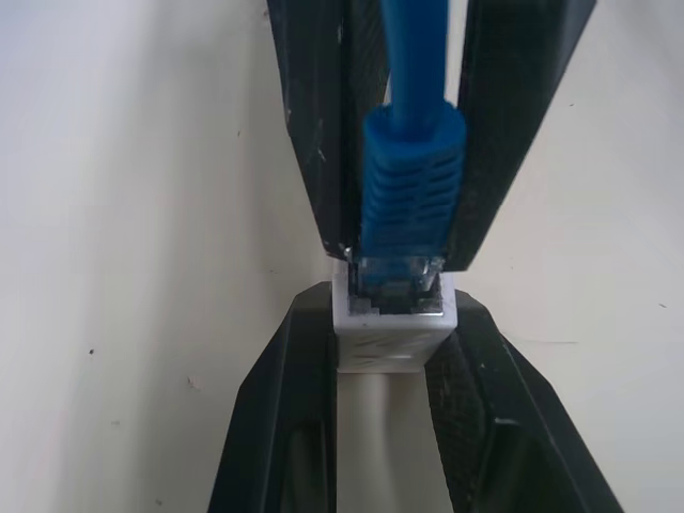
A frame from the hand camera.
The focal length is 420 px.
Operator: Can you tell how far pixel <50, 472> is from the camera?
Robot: 90 millimetres
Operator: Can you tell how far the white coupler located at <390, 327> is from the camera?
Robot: 71 millimetres
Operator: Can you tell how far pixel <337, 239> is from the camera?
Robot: 63 millimetres
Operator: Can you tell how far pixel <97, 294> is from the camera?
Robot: 105 millimetres
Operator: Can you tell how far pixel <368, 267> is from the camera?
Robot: 66 millimetres
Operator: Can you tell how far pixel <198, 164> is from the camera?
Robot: 121 millimetres
